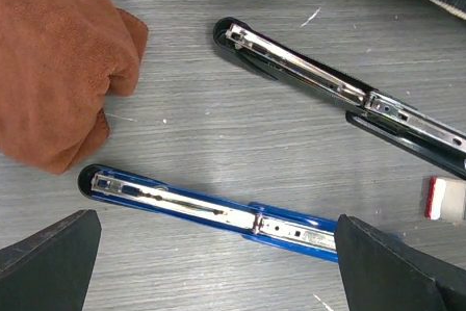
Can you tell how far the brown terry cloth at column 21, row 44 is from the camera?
Around 25.2 centimetres.
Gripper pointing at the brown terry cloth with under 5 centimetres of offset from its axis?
No.
